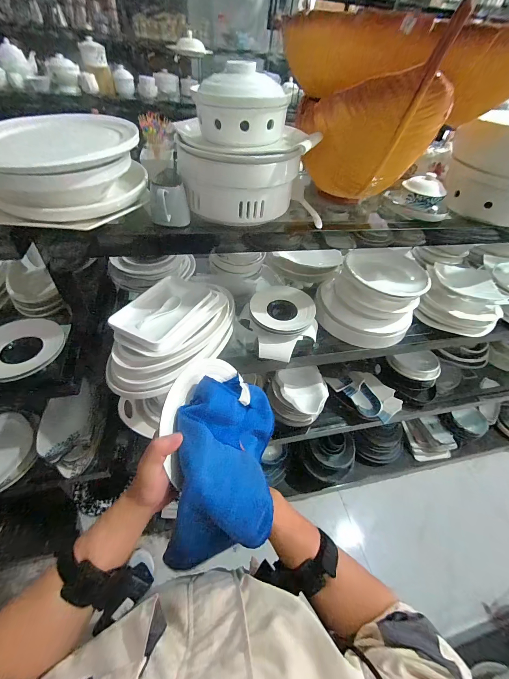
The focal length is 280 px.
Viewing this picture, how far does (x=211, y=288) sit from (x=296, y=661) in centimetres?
75.3

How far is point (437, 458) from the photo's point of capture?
61.47 inches

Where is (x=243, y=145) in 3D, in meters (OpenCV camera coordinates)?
(-0.022, -0.379, 0.545)

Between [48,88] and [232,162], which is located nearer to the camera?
[232,162]

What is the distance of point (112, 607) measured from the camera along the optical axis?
1.038 ft

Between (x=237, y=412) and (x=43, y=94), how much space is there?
6.806ft

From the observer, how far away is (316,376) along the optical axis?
3.501 feet

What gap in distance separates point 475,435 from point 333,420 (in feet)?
3.602

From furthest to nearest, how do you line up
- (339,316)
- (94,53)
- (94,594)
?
(94,53) > (339,316) > (94,594)

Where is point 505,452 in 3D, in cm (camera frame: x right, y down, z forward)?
(158.5, 71.0, 175.5)

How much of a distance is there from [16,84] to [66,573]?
2.106 metres

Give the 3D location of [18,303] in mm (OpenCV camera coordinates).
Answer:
(-661, -101, 778)

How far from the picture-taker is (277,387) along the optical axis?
1.005m

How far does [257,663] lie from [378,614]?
0.646 ft

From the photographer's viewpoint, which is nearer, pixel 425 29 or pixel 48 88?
pixel 425 29

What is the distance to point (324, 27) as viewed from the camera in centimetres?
61.6

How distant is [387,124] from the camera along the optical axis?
50.1cm

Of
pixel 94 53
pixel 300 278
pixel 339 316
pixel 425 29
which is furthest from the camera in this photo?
pixel 94 53

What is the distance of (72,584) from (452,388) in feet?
7.287

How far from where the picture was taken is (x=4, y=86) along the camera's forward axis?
4.832 feet

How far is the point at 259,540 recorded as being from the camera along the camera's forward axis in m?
0.357

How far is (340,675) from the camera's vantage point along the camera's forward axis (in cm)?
21.4

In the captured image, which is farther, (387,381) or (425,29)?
(387,381)
